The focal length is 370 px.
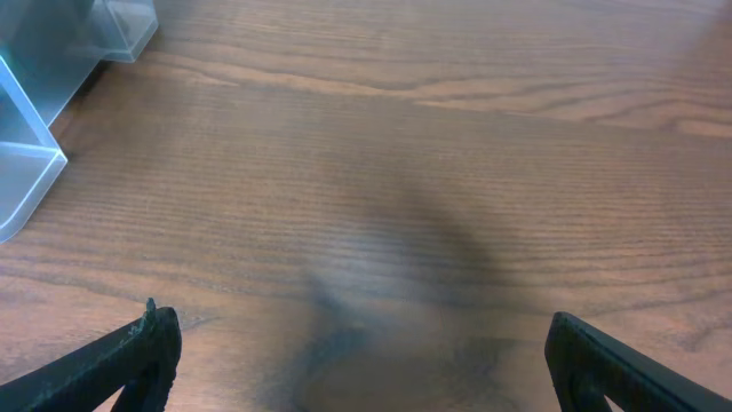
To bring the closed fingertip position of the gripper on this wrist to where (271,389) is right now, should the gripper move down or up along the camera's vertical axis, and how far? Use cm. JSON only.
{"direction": "down", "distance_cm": 5.3}

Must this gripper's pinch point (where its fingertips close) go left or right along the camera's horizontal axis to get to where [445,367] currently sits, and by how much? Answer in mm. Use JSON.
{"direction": "right", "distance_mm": 42}

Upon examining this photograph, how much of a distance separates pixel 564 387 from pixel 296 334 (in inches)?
5.29

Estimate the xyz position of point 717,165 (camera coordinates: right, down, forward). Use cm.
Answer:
(28.0, -3.1, 29.0)

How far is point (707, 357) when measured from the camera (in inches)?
8.00

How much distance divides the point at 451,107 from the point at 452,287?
0.155 m

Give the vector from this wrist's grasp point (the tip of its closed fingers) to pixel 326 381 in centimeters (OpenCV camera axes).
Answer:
(-1.7, 5.2, 8.6)

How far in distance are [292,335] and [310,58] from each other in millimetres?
232

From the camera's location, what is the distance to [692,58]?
37.5 cm

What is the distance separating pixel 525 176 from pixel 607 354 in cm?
21.0

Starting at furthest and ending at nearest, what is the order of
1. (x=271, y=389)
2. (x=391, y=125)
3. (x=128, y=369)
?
(x=391, y=125) → (x=271, y=389) → (x=128, y=369)

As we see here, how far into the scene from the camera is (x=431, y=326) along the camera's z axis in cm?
20.0

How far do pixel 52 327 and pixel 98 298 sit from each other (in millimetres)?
23

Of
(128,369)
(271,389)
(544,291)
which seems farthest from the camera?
(544,291)

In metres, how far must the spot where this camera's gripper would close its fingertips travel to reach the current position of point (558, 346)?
0.049

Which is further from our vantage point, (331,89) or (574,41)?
(574,41)

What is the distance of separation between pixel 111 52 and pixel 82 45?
0.024 metres

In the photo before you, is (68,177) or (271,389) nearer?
(271,389)

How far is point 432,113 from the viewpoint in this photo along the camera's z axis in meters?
0.294

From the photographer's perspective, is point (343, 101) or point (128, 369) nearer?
point (128, 369)

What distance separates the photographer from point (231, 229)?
22.2 cm

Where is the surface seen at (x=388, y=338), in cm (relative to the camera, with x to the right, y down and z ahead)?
(1.3, 7.0, 19.5)

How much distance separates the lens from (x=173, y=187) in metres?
0.235

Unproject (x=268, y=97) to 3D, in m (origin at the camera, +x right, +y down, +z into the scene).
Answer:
(-0.073, -0.083, 0.288)

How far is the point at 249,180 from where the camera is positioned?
243 mm

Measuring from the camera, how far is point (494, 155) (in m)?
0.275

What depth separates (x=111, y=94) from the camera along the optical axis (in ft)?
0.904
